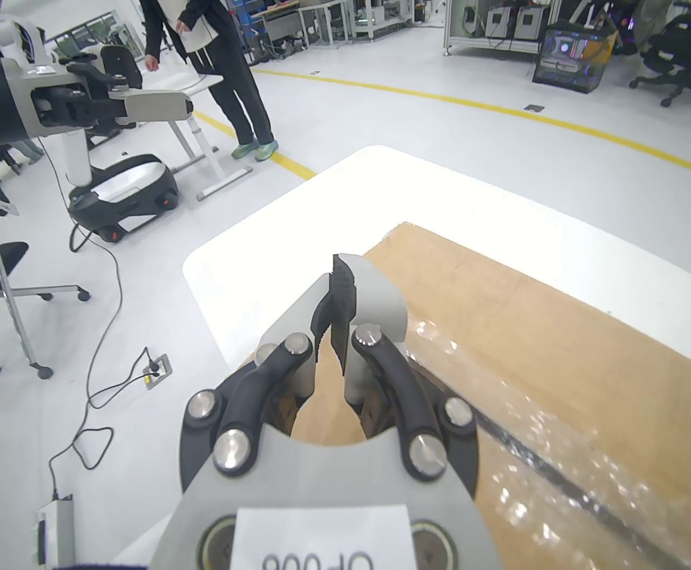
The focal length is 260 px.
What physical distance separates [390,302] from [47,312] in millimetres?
2213

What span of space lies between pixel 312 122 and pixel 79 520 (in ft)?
9.302

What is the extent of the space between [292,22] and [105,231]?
4198 mm

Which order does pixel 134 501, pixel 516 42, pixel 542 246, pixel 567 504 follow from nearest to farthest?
pixel 567 504, pixel 542 246, pixel 134 501, pixel 516 42

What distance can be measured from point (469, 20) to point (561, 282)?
11.854 feet

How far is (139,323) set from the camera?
127.4 centimetres

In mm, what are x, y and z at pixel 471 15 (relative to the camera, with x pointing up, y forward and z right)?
(2739, 2430, 1419)

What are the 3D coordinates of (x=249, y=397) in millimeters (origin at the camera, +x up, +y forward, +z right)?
(-32, 68, -23)

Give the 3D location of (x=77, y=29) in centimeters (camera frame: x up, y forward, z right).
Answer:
(400.2, 354.8, -412.3)

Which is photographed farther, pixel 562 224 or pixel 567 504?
pixel 562 224

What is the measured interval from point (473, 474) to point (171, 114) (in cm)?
27.0

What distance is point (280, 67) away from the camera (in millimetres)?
3733

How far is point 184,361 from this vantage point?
3.622ft

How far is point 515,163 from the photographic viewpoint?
1.473 m

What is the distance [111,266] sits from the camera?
1.587m

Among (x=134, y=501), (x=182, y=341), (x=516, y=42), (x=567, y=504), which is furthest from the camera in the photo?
(x=516, y=42)

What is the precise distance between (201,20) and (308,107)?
1448mm

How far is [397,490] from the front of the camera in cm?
5.2

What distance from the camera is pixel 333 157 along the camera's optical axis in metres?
1.897

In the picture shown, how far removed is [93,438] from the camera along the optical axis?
0.967 m

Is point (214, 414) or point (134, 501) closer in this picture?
point (214, 414)

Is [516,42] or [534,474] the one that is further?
[516,42]

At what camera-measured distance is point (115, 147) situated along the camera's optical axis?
2.770m
